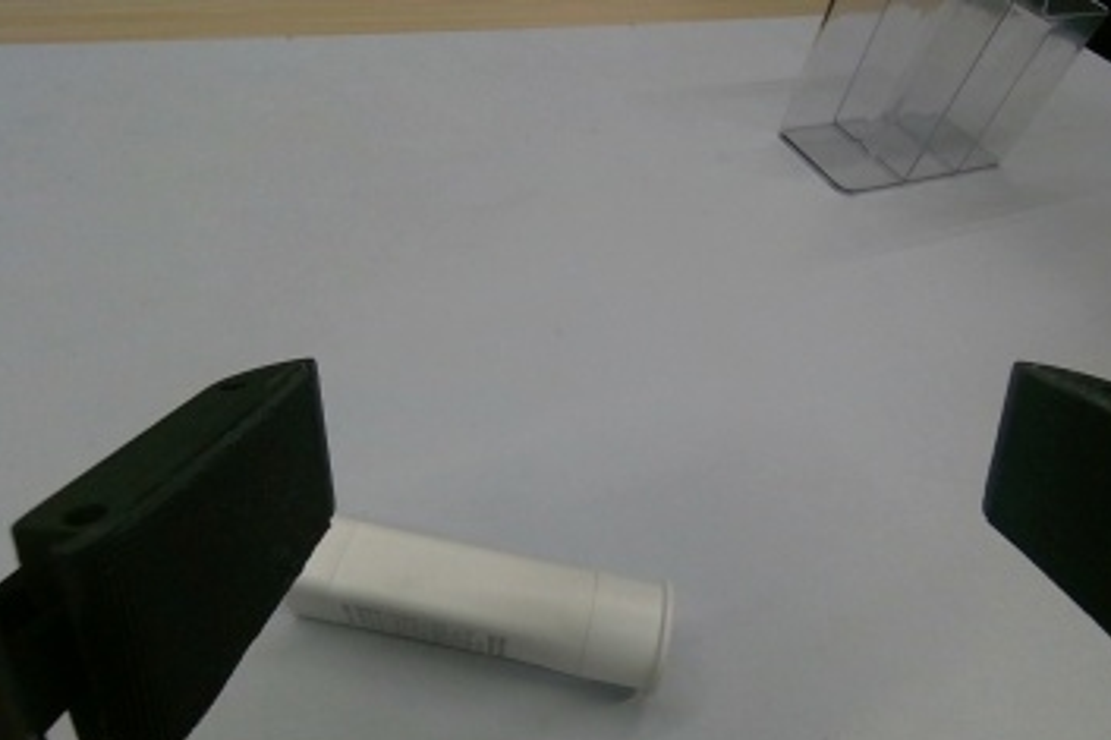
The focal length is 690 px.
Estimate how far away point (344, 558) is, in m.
0.157
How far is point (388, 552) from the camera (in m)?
0.159
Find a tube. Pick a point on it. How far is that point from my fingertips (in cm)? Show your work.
Where the fingertips would meet: at (675, 390), depth ≈ 11.2 cm
Tube: at (486, 609), depth ≈ 15.5 cm
Forward = object depth − fingertip depth = 15.5 − 11.2 = 4.3 cm
Right of the fingertips ≈ -3.9 cm
Down from the fingertips ≈ 5.0 cm
Straight-line distance = √(forward² + right² + down²) = √(4.3² + (-3.9)² + 5.0²) = 7.7 cm
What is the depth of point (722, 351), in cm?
25.1
